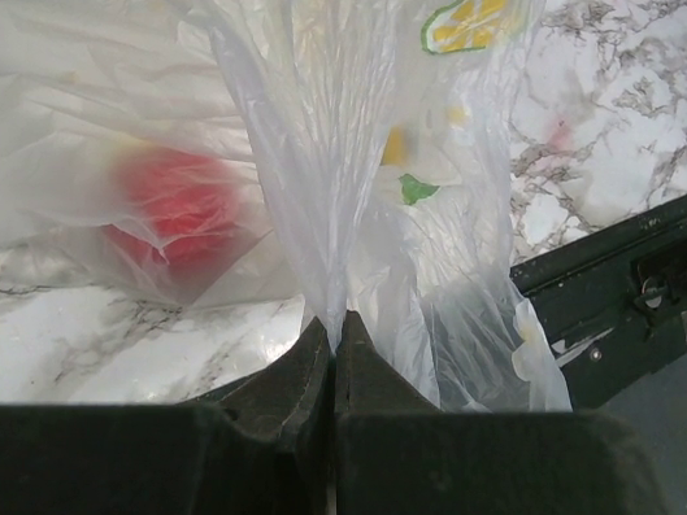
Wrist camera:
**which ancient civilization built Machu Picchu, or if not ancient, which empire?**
Machu Picchu was built by the Inca Empire in the 15th century.

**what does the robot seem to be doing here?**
It seems to be gripping a thin plastic bag, maybe to lift or move it.

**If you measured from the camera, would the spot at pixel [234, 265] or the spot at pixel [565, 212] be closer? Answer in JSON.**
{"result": "spot at pixel [234, 265]"}

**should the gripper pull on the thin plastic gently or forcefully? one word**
Gently

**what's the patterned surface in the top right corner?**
It's a white tabletop or counter with grey marble-style veining.

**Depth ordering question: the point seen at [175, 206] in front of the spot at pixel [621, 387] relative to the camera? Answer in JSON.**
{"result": true}

